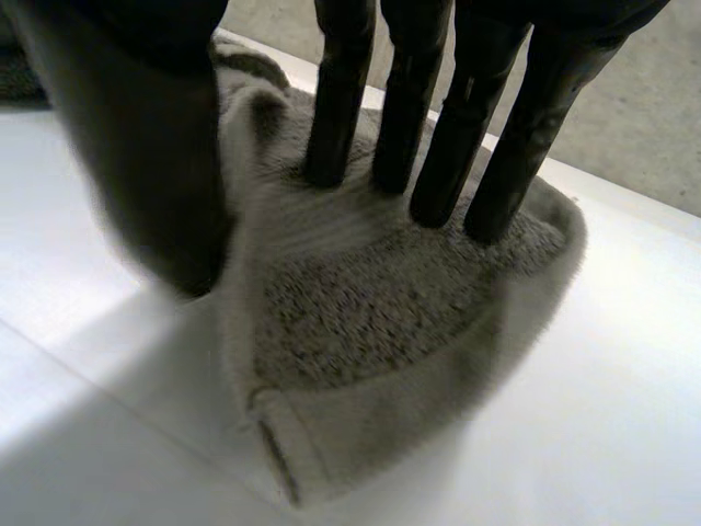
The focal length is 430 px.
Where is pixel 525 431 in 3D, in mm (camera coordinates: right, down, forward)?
(63, 61, 151)

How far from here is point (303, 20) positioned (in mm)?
588

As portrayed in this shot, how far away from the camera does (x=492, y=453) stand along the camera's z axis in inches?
5.57

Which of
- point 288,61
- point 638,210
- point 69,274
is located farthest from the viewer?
point 288,61

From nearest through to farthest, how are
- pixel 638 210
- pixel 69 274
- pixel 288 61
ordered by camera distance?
pixel 69 274 < pixel 638 210 < pixel 288 61

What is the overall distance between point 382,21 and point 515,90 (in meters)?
0.188

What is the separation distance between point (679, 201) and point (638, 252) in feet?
0.900

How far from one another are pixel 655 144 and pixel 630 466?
461mm

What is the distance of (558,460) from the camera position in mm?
146

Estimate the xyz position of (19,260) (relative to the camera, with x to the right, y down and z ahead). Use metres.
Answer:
(-0.117, 0.000, 0.152)

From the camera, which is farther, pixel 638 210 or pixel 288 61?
pixel 288 61

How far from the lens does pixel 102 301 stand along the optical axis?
0.148m

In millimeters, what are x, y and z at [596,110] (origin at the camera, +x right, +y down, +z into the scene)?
(287, -172, 492)

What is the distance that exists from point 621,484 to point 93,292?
0.193 metres

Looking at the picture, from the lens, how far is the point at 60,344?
13.3 cm

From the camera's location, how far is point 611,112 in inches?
19.20

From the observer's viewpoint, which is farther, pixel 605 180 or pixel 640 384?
pixel 605 180

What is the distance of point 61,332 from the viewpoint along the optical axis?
0.445 ft

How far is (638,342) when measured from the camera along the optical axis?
0.684 ft

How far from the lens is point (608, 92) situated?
0.482 metres

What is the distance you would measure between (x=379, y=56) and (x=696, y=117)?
1.203 ft
